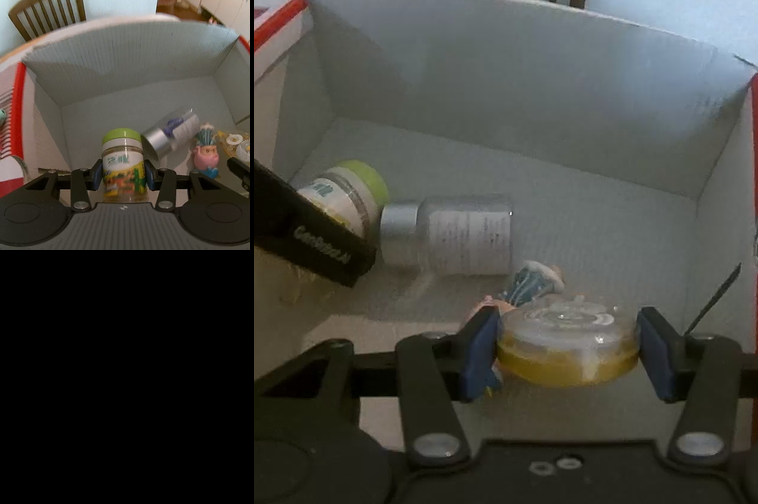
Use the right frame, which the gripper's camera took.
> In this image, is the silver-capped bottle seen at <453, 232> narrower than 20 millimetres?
nope
